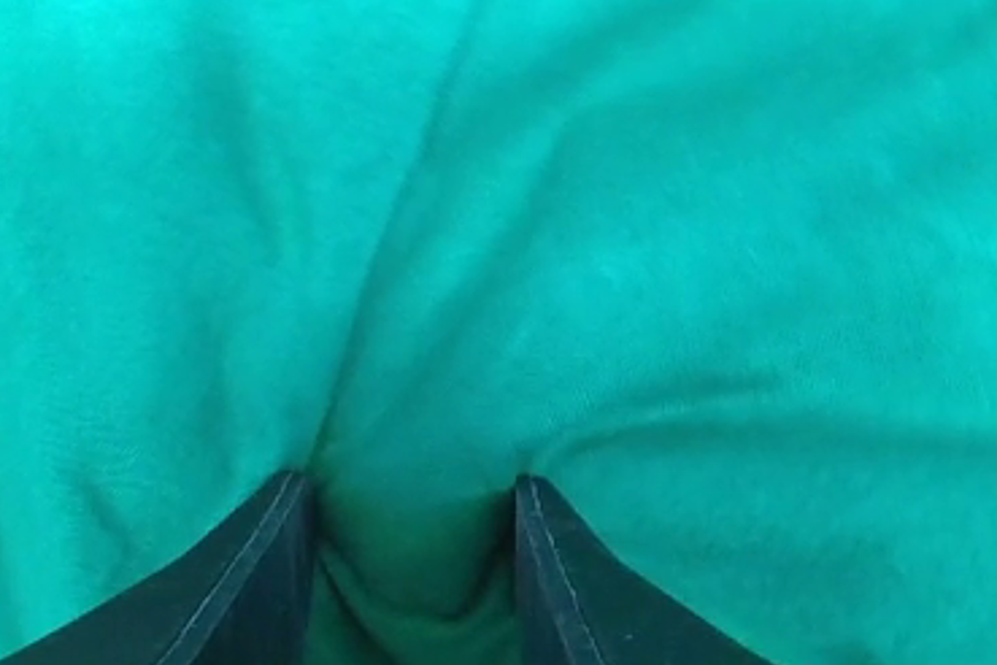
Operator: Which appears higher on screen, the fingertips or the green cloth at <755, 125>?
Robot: In the image, the green cloth at <755, 125> appears higher than the fingertips.
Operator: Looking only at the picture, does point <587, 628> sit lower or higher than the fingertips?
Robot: In the picture, point <587, 628> appears lower than the fingertips.
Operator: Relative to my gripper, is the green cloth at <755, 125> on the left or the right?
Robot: Going by the photo, right.
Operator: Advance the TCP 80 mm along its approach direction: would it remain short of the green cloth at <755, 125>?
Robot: nope
